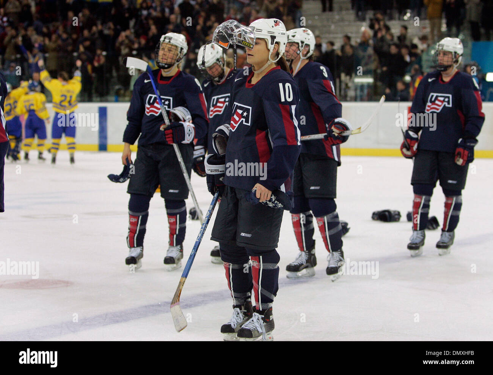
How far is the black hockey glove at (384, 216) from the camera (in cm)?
602.3
